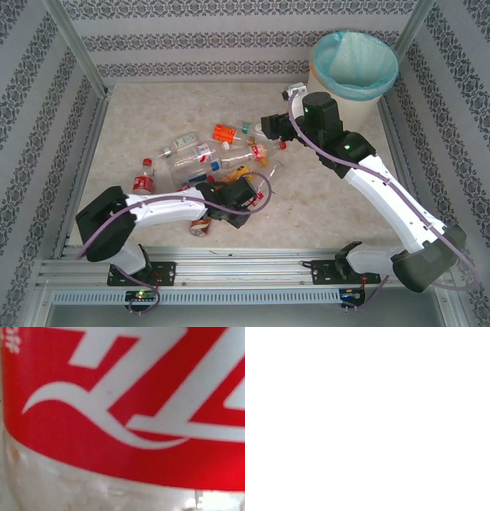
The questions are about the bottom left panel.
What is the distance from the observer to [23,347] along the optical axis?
0.171 feet

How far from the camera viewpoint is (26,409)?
0.055 meters

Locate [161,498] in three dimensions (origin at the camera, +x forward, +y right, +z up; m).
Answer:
(0.051, 0.007, -0.014)

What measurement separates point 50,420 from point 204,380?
0.027 meters

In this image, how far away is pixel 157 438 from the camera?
48 millimetres

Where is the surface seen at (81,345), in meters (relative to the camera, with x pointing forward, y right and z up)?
(0.048, -0.006, 0.012)

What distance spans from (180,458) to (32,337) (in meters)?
0.032

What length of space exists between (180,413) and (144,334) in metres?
0.013

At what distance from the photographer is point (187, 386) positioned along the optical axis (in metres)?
0.046

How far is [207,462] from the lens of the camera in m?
0.049

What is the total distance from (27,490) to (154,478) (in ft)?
0.087

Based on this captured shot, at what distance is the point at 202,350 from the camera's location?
1.76 inches

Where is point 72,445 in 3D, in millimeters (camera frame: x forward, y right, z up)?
(52, -9, -5)

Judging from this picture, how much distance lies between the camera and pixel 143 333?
0.045 metres

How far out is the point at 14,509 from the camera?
0.127 metres

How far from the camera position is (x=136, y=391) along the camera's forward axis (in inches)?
1.85

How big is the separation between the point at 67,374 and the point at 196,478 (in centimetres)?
2.8
